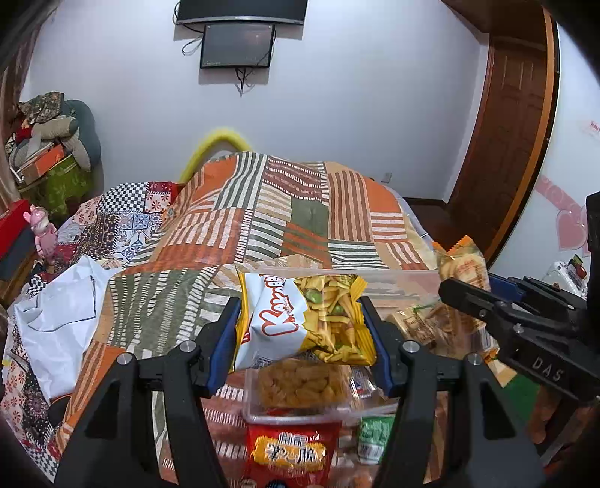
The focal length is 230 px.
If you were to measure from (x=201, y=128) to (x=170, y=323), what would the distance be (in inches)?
50.98

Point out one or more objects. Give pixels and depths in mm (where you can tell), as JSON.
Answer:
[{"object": "clear plastic box", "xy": [394, 280]}, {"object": "patchwork blanket", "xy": [293, 210], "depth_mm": 546}]

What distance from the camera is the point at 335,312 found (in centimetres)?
10.4

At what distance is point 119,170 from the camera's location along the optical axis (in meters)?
1.118

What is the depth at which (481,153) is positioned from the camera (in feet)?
4.806

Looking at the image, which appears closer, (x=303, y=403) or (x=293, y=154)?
(x=303, y=403)

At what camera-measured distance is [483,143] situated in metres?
1.410

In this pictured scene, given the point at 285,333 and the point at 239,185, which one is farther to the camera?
the point at 239,185

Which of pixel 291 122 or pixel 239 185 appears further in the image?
pixel 291 122

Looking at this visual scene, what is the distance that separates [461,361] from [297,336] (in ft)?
0.227

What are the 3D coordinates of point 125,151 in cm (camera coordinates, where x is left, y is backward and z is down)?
(112.1, -106.3, -58.5)

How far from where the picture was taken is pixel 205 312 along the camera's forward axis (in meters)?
0.254

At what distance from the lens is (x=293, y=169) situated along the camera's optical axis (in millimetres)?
662

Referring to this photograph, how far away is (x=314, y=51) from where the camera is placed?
101.9 cm

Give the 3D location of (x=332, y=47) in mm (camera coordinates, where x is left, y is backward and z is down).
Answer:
(-185, -1014, -1186)

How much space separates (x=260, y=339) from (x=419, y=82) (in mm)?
1910

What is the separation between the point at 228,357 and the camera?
81mm

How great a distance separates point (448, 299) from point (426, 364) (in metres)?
0.081
